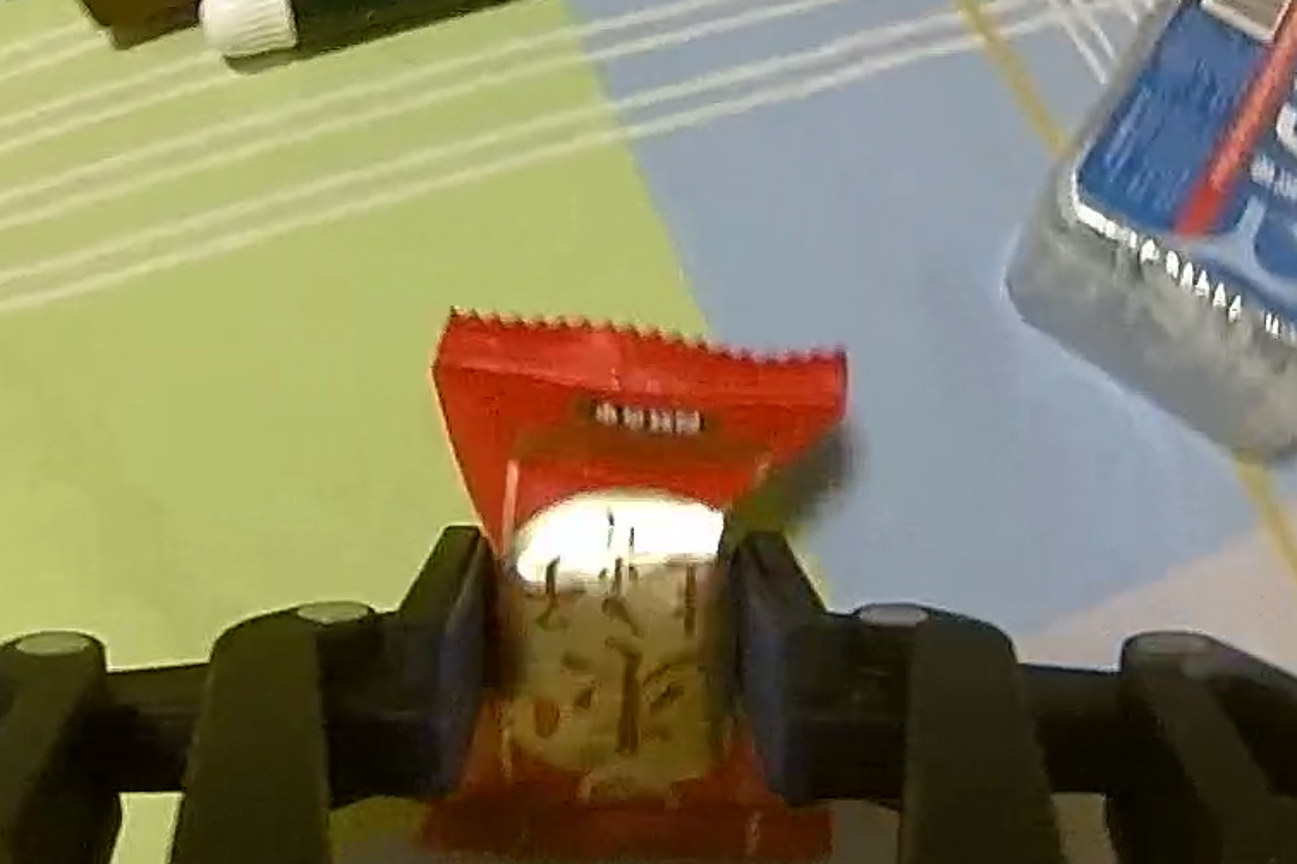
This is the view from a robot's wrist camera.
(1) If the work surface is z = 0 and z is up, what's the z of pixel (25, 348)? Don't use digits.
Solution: zero centimetres
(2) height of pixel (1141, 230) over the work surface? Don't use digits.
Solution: three centimetres
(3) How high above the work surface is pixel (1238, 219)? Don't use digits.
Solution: three centimetres
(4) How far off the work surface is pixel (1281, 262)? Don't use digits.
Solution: three centimetres
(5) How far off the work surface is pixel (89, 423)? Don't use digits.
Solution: zero centimetres
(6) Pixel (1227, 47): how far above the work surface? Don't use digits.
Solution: three centimetres
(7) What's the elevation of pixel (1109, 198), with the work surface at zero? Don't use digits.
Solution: three centimetres
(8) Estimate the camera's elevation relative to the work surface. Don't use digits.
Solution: eighteen centimetres
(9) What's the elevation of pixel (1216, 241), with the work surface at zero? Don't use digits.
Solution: three centimetres
